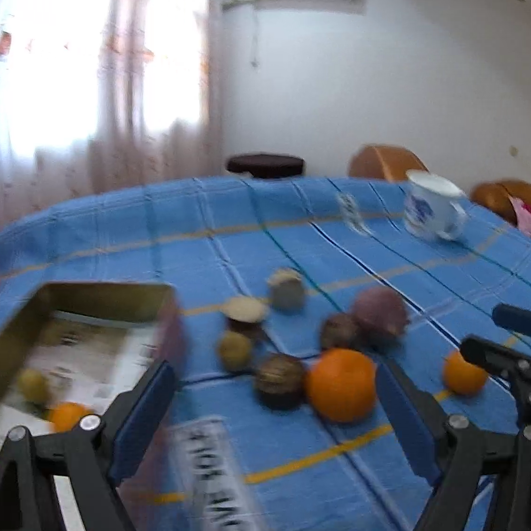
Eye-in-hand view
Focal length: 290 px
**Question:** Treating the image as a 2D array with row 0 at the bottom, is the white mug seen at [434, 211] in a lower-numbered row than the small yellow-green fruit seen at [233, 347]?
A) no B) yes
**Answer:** A

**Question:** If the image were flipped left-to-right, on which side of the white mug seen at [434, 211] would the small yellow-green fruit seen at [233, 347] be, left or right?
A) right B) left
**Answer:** A

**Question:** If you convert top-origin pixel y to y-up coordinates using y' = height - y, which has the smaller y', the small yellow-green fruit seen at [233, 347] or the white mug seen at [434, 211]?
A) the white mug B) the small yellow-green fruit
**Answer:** B

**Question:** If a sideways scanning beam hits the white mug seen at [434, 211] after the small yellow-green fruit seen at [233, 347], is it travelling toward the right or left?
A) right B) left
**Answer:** A

